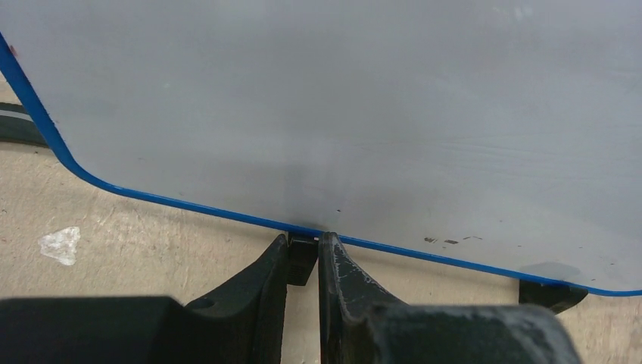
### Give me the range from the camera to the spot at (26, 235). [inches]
5.7 in

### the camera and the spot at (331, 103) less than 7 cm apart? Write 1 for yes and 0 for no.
0

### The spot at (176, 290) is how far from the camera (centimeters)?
15.6 cm

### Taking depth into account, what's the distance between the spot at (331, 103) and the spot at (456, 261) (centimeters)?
11.1 cm

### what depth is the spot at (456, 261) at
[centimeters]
16.2 cm

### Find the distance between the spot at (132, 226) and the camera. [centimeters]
15.6 cm

